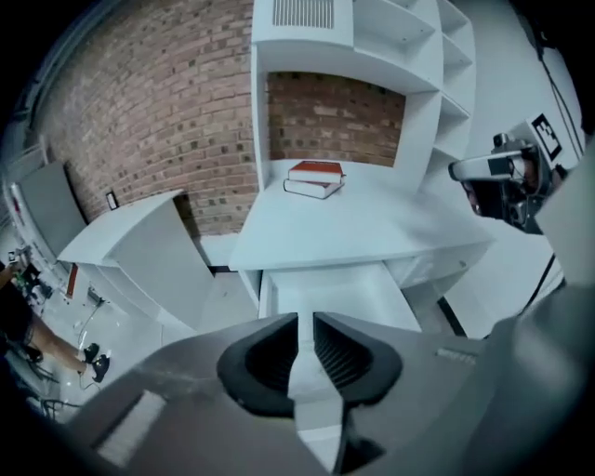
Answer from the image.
From where the picture was taken, the white desk at pixel (x=372, y=232) is about 301 millimetres away.
Measured from the camera, the farther of the surface at (x=206, y=235) and the surface at (x=228, y=184) is the surface at (x=206, y=235).
The white desk at pixel (x=372, y=232) lies at a distance from the surface at (x=357, y=167) of about 533 millimetres.
The vector from the surface at (x=214, y=301) to the surface at (x=335, y=229) has a length of 1027 millimetres.
Comparing how far the surface at (x=357, y=167) and the surface at (x=335, y=229) are from the camera, the farther is the surface at (x=357, y=167).
In camera coordinates, the surface at (x=327, y=118) has a depth of 562 millimetres.
The scene depth at the surface at (x=286, y=151) is 654 millimetres.
